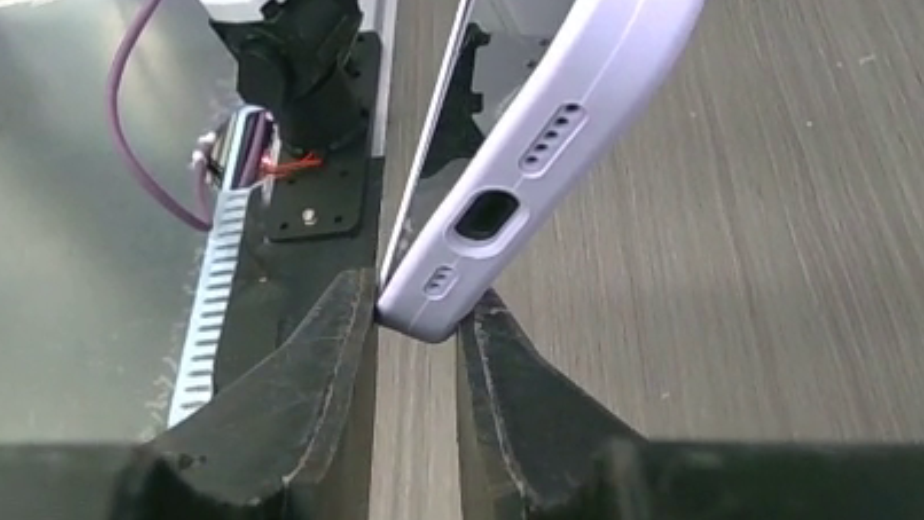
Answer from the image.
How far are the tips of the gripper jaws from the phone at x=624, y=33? 2.9in
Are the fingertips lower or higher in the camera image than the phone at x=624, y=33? lower
